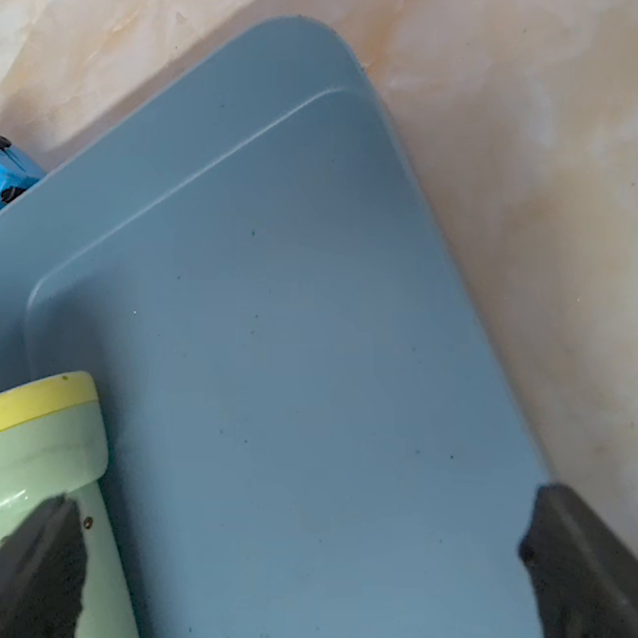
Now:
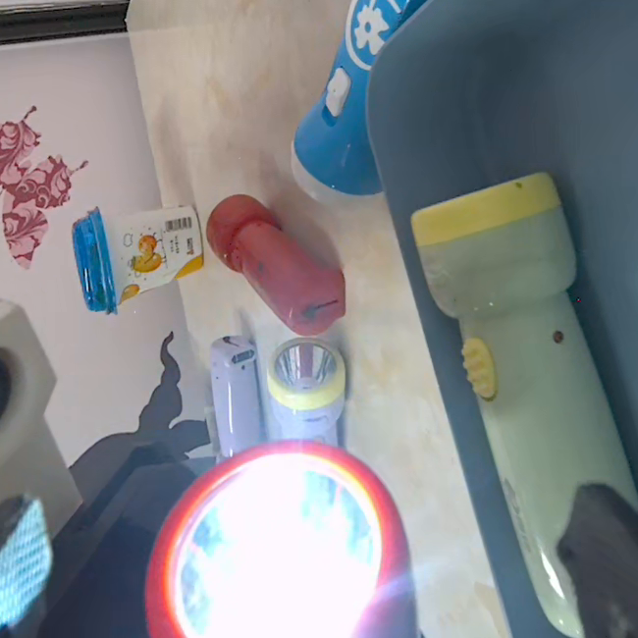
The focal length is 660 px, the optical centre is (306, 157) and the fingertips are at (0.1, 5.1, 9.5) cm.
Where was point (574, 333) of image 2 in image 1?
[102, 520]
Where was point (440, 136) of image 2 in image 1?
out of view
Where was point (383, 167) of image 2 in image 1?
out of view
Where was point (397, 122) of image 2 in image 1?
out of view
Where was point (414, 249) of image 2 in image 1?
out of view
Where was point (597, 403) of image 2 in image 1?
[119, 588]
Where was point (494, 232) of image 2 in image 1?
[39, 420]
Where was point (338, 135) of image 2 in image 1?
out of view
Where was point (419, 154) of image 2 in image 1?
out of view
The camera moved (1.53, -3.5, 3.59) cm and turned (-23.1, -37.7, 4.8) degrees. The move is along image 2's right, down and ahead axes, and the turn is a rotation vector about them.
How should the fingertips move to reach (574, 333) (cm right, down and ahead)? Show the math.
In image 1: (102, 520)
Lens distortion: small, but non-square pixels can throw off triangulation
Estimated depth ≈ 20.1 cm
Right of the camera ≈ 8.2 cm
Down from the camera ≈ 5.0 cm
Offset = (right, down, depth) - fingertips = (8.2, 5.0, 20.1) - (0.1, 5.1, 9.5) = (8.1, -0.1, 10.6) cm
Between the fingers? no
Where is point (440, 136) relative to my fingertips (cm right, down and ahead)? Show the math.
In image 1: out of view, so can't triangulate
Estimated depth ≈ 24.6 cm
Right of the camera = (x - centre x) · depth / focal length = (440 - 306) · 24.6 / 660 = 5.0 cm
Down from the camera = (y - centre y) · depth / focal length = (136 - 157) · 24.6 / 660 = -0.8 cm
Offset = (right, down, depth) - fingertips = (5.0, -0.8, 24.6) - (0.1, 5.1, 9.5) = (4.9, -5.9, 15.1) cm
Between the fingers? no
